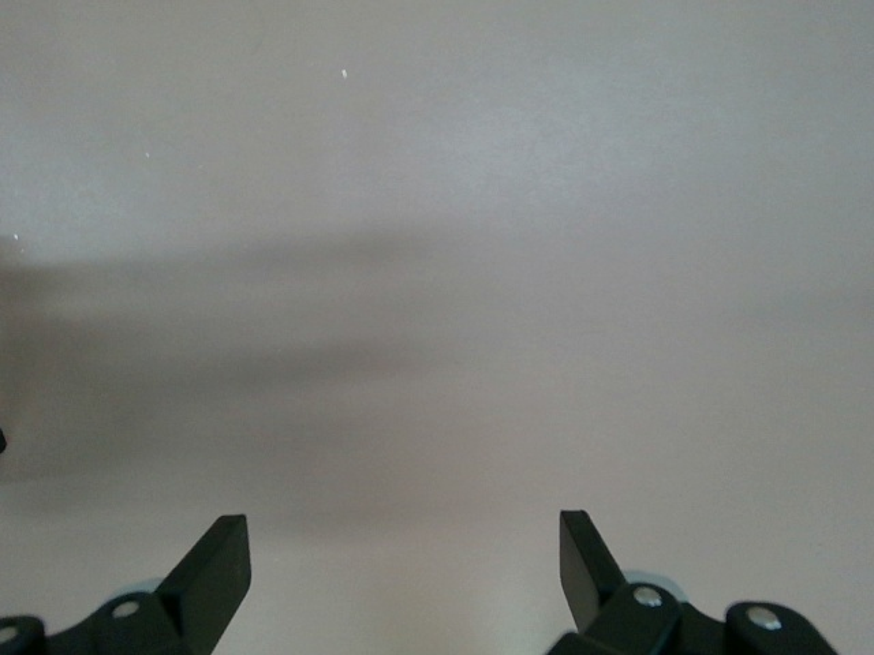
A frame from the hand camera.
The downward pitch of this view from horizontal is 75 degrees.
